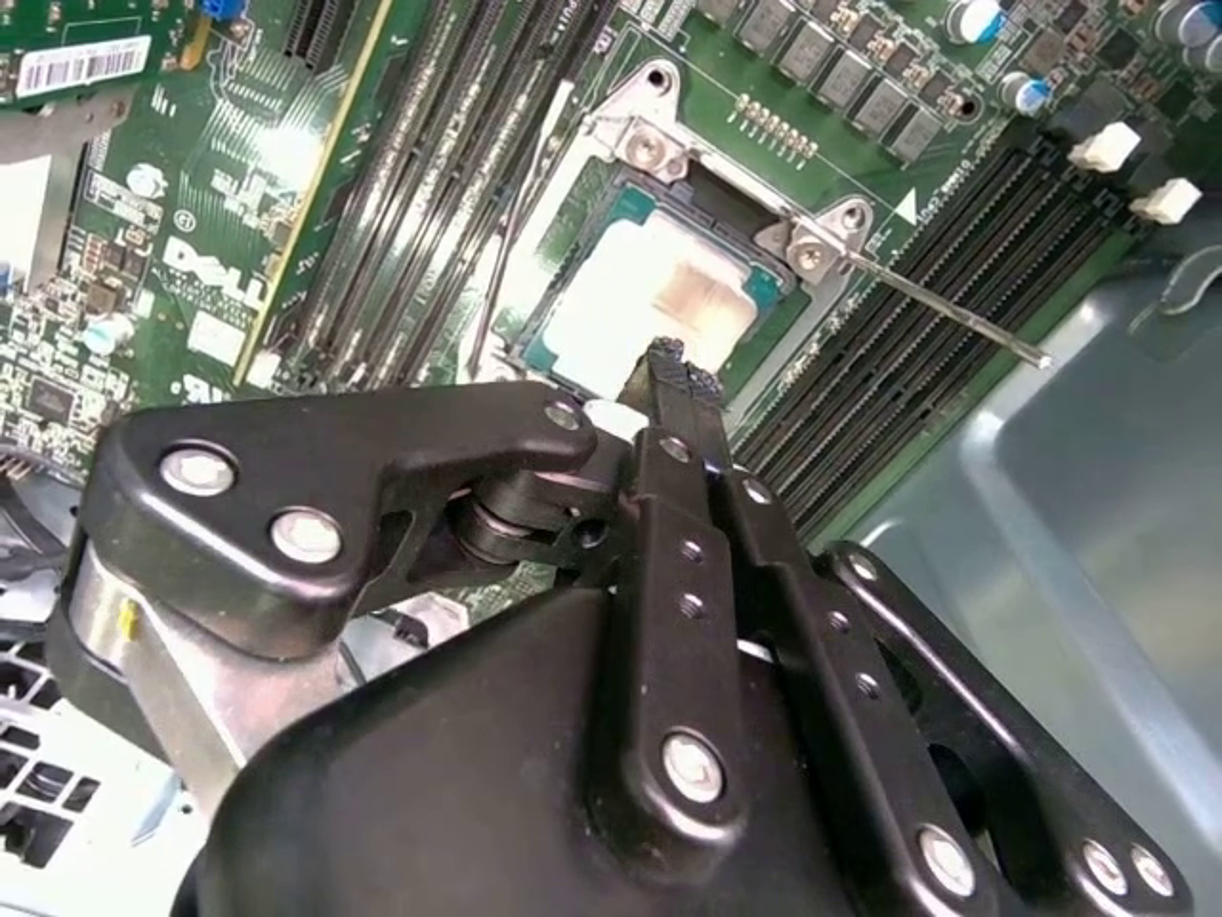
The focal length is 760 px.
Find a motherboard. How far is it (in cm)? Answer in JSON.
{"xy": [346, 195], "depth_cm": 17.2}
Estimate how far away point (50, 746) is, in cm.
23.5
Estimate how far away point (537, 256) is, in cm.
18.7
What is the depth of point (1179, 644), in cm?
13.6
